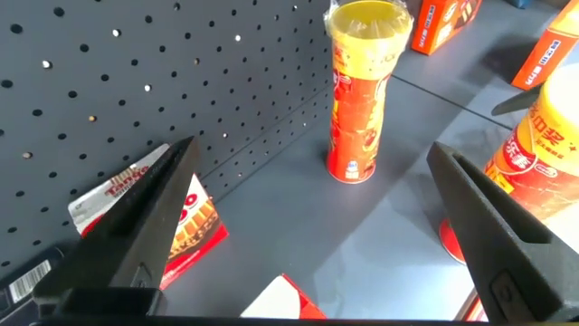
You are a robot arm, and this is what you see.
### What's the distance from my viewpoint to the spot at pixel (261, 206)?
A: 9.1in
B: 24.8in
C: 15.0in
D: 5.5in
C

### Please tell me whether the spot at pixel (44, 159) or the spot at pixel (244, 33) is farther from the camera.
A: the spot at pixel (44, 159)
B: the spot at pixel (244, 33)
B

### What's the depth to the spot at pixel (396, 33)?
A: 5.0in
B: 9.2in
B

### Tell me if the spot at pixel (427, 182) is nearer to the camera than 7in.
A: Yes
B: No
B

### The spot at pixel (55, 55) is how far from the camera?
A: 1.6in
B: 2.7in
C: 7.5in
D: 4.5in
C

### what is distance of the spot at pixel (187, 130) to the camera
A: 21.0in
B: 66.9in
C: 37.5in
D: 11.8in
D

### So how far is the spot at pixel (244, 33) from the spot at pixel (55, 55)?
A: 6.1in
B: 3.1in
A

